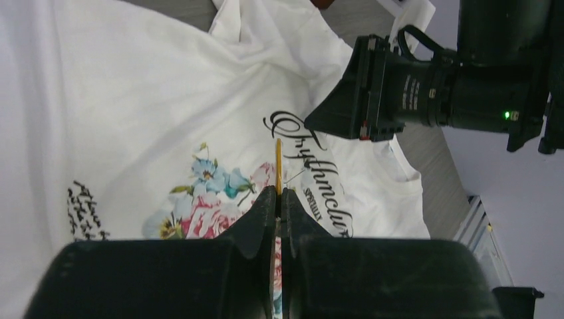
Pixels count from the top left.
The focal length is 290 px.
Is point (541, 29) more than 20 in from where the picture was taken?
Nope.
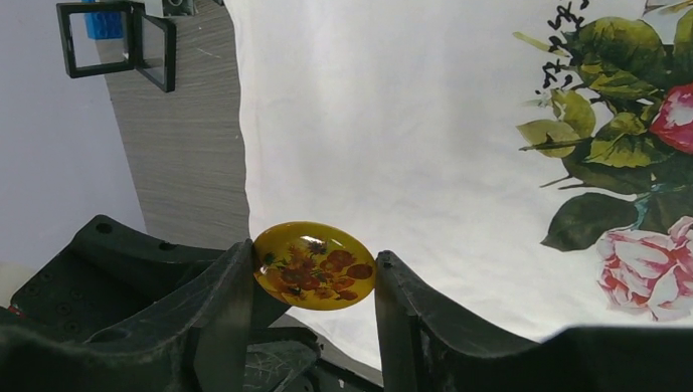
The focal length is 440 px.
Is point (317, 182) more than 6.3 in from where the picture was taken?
Yep.
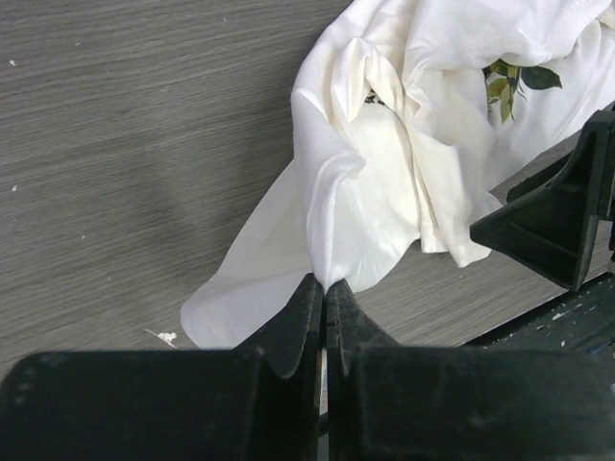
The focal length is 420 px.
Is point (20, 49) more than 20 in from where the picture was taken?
Nope.
